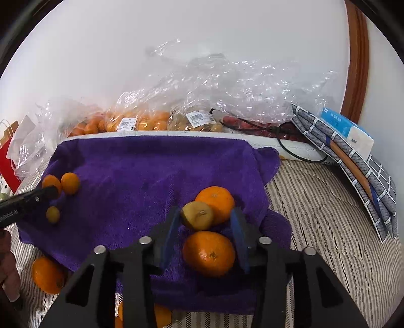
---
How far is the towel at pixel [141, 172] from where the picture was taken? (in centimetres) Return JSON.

{"answer_cm": 21.3}

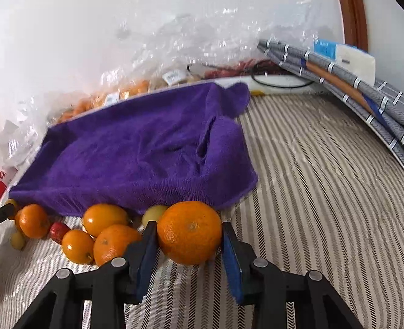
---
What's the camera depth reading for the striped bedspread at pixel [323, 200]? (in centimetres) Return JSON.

{"answer_cm": 13.5}

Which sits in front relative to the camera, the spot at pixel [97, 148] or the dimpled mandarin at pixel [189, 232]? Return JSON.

{"answer": "dimpled mandarin at pixel [189, 232]"}

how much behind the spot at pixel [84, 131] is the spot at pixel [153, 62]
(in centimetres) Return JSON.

{"answer_cm": 5.3}

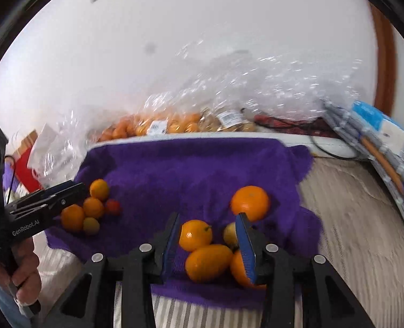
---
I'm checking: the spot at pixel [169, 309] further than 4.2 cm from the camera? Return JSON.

{"answer": true}

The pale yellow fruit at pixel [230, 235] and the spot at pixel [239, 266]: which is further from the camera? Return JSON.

{"answer": "pale yellow fruit at pixel [230, 235]"}

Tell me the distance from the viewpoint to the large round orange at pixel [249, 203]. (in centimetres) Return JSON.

{"answer_cm": 15.4}

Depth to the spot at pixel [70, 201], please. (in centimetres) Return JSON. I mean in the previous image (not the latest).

{"answer_cm": 15.6}

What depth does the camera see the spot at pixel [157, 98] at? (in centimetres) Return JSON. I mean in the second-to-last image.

{"answer_cm": 29.5}

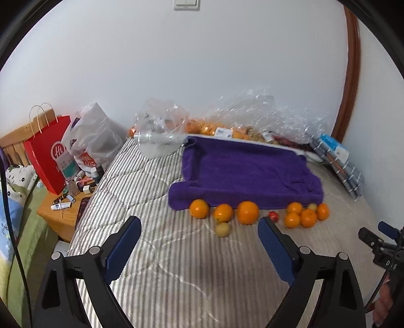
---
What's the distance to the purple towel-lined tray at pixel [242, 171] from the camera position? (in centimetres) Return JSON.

{"answer_cm": 38.0}

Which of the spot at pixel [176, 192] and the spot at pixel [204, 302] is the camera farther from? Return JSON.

{"answer": "spot at pixel [176, 192]"}

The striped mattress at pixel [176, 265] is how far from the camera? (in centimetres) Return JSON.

{"answer_cm": 20.2}

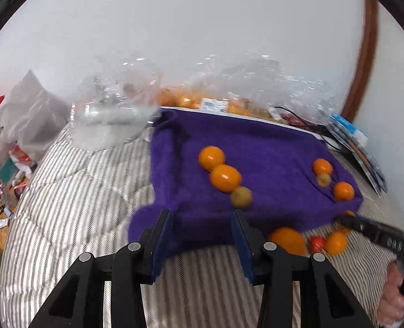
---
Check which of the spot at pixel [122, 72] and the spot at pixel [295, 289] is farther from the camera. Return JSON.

{"answer": "spot at pixel [122, 72]"}

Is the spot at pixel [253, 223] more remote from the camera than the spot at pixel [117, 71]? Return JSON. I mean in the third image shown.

{"answer": false}

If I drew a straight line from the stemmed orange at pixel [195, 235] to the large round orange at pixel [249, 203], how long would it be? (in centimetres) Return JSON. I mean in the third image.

{"answer_cm": 6.1}

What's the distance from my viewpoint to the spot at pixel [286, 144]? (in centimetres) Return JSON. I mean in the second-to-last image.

{"answer_cm": 52.5}

